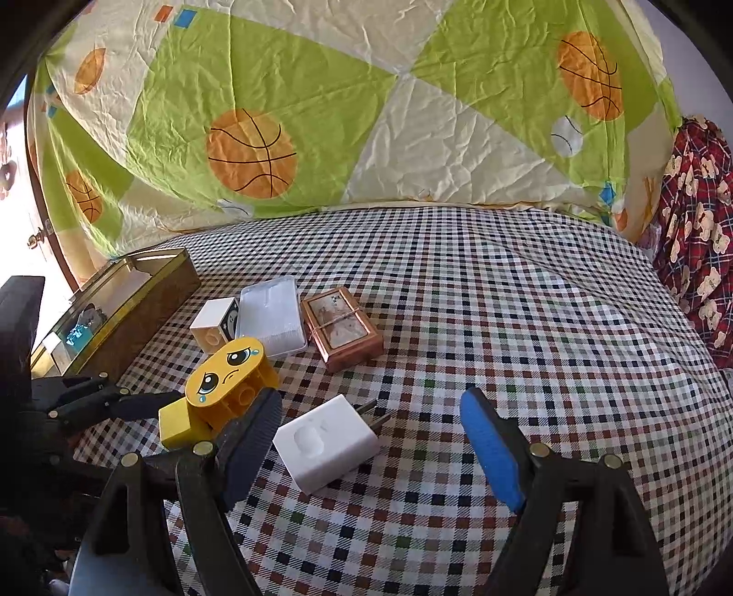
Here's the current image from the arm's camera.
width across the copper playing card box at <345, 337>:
4.2 cm
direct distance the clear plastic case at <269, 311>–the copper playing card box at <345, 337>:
7.0 cm
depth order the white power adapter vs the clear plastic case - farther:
the clear plastic case
